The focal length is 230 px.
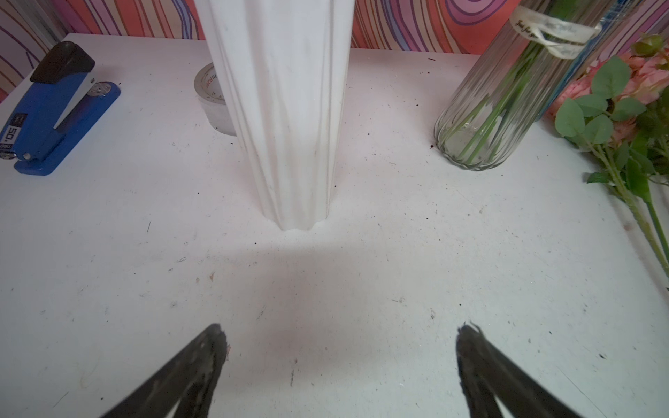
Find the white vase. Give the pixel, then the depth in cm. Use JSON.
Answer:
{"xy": [286, 108], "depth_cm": 12.7}

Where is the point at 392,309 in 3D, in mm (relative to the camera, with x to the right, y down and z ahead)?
(52, 90, 216)

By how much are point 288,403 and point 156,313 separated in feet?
0.429

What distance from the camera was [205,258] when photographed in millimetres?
226

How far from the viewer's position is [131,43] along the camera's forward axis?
39.8cm

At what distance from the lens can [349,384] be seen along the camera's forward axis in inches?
7.30

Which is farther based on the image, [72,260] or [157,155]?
[157,155]

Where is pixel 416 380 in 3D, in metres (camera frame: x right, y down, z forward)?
(0.066, 0.133, 0.190)

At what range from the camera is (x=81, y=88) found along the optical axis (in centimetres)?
28.7

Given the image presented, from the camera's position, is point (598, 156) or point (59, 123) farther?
point (598, 156)

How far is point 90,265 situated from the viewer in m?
0.214

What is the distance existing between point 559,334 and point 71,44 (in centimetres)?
60.0

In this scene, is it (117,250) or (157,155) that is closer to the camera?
(117,250)

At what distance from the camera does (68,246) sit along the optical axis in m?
0.221

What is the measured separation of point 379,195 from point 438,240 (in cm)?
8.0

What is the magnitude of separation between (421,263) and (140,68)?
1.602 feet

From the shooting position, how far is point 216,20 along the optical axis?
0.100 m

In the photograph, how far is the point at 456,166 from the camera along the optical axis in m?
0.317
